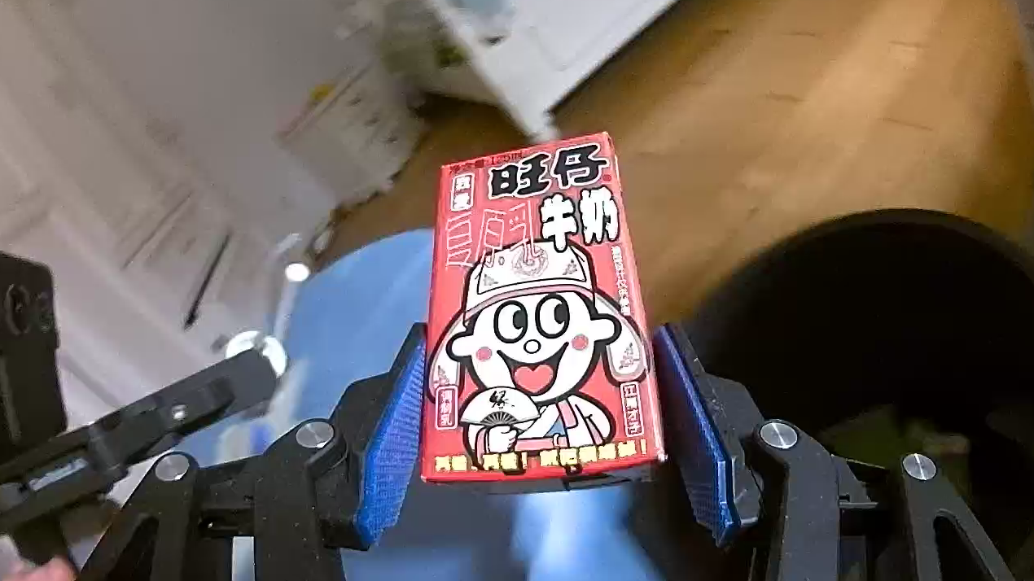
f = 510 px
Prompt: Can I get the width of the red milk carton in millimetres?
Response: 50 mm

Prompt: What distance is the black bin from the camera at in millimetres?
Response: 294 mm

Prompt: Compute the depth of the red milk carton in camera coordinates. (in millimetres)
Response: 102 mm

